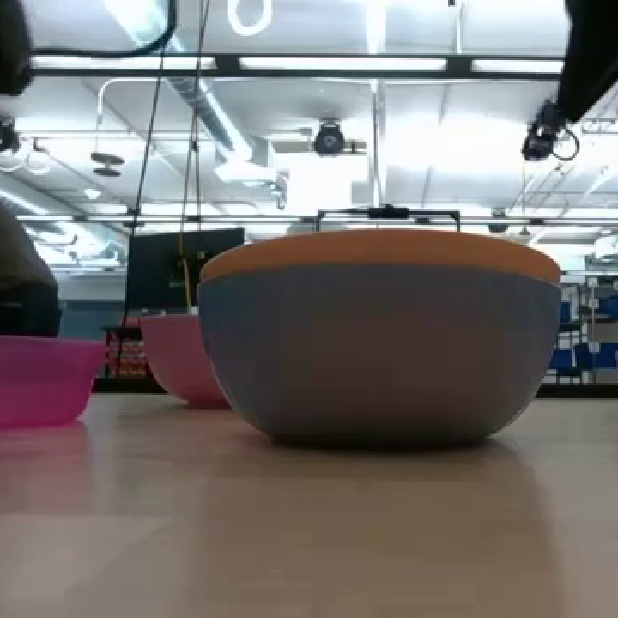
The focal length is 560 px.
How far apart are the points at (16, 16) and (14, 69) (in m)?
0.03
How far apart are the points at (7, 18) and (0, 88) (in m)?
0.05
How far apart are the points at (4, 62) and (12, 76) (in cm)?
0.8
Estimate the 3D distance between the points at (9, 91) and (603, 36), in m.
0.38
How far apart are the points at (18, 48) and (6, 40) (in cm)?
1.4
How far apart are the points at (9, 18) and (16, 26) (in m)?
0.009
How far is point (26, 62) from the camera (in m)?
0.36
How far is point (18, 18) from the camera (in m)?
0.34
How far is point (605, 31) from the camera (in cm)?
35.3
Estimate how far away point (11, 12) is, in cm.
33.0
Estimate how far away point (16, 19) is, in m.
0.34
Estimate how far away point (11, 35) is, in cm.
33.3
